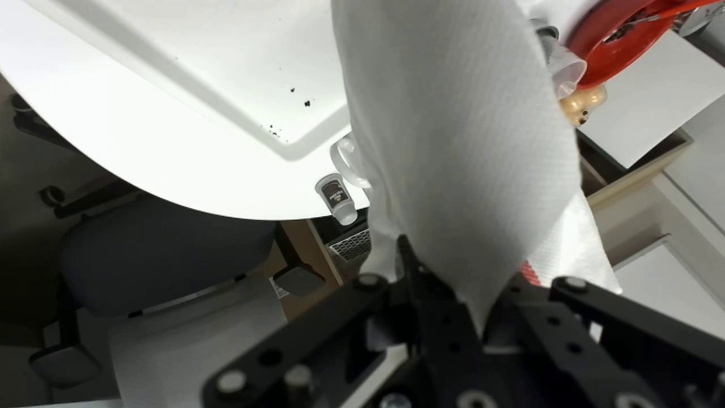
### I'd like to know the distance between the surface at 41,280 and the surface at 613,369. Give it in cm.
roughly 195.2 centimetres

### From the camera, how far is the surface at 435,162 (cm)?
roughly 12.7 centimetres

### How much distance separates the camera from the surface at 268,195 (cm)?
roughly 58.0 centimetres

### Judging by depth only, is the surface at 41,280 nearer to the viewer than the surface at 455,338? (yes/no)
no

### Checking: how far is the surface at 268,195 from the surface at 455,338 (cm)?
roughly 51.7 centimetres

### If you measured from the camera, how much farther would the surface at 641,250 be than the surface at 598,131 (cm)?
roughly 91.3 centimetres

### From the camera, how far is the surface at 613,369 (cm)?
roughly 8.0 centimetres

